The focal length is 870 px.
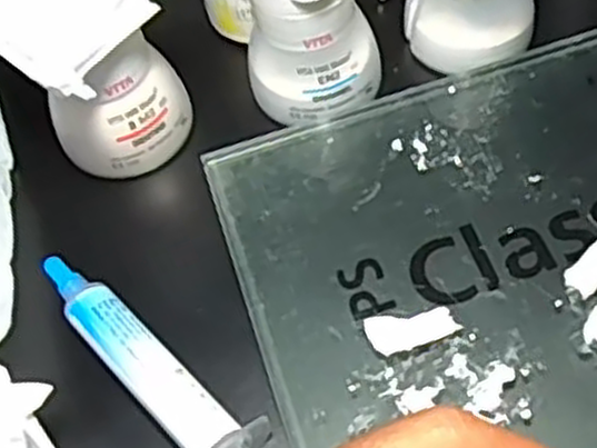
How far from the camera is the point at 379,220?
0.994 ft

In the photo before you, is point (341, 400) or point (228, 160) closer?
point (341, 400)

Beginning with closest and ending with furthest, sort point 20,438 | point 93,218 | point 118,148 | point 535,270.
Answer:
point 20,438
point 535,270
point 118,148
point 93,218

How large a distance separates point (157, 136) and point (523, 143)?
13.2 centimetres

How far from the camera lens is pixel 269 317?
28.9 centimetres

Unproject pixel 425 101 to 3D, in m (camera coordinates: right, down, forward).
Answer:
(0.047, -0.046, 0.323)

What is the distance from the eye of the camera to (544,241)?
29.0 cm

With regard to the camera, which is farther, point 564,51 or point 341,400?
point 564,51

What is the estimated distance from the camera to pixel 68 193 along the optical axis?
1.142ft

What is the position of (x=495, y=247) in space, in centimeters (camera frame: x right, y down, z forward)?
(6.6, 0.8, 29.1)

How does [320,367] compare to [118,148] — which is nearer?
[320,367]

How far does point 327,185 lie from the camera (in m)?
0.313

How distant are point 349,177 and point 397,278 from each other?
4.5 centimetres

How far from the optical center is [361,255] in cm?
29.7

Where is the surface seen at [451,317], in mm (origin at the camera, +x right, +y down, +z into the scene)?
(48, 29, 272)

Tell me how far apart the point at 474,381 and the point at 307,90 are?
12.2cm

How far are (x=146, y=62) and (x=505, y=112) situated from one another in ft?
0.426

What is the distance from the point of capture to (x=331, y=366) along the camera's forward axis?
273 mm

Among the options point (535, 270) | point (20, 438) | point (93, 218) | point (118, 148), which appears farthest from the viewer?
point (93, 218)

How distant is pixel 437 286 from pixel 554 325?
0.040 meters

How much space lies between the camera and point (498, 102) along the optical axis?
31.6cm

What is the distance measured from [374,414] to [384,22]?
0.181 m

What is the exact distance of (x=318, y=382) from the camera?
0.272 metres
